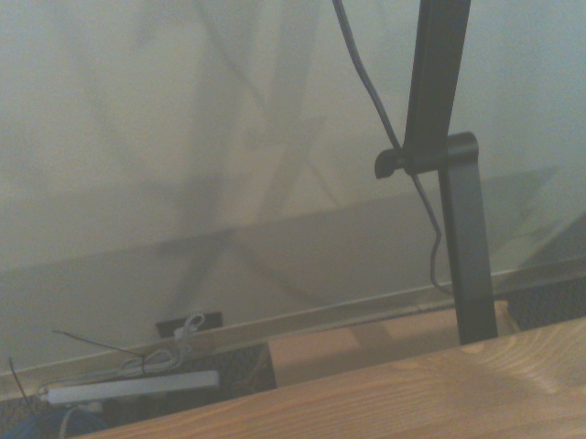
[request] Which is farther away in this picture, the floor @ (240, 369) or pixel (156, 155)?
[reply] My answer is the floor @ (240, 369).
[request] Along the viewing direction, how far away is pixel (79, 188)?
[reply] Pixel (79, 188) sits about 677 millimetres away.
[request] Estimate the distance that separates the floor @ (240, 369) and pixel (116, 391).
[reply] Roughly 217 millimetres in a straight line.
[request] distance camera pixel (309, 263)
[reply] The camera is 906 millimetres from pixel (309, 263).
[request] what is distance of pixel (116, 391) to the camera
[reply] Close to 936 millimetres.
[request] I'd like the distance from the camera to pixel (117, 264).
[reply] Maybe 811 millimetres.
